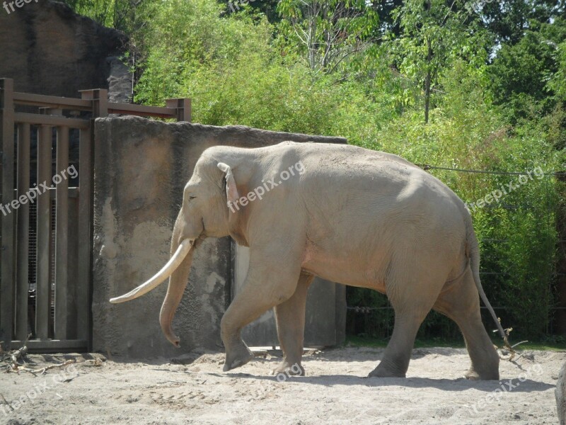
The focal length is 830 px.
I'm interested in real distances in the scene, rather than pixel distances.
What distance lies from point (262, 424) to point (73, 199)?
4486 mm

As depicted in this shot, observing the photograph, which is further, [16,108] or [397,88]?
[397,88]

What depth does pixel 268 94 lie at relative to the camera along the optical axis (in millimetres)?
13297

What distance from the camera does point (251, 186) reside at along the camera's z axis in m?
7.64

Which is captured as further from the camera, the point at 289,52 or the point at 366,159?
the point at 289,52

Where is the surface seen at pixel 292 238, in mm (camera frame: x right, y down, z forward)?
(84, 228, 7340)

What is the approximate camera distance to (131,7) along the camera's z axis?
19562mm

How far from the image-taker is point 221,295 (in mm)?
9211

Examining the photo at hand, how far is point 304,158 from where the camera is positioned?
758 cm

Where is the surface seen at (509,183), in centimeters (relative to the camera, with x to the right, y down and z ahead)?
(327, -41, 1201)

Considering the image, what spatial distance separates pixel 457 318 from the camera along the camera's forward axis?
25.4 ft

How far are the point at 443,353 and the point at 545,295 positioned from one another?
227cm

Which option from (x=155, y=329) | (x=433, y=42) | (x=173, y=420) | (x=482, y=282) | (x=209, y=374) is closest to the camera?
(x=173, y=420)

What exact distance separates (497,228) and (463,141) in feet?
10.0

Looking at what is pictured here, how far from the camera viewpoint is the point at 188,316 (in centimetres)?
896

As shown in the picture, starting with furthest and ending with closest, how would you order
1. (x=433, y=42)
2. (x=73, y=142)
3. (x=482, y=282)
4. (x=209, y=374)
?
(x=433, y=42) > (x=73, y=142) > (x=482, y=282) > (x=209, y=374)

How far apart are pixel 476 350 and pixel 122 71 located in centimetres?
1055

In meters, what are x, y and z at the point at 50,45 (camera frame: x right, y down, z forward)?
(-4.56, -3.27, 16.34)

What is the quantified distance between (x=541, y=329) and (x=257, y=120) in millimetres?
5244

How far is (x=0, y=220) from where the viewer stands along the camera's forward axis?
797 cm

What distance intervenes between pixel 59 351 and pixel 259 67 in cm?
775

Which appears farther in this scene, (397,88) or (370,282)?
(397,88)

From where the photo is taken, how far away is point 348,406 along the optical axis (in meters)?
5.52
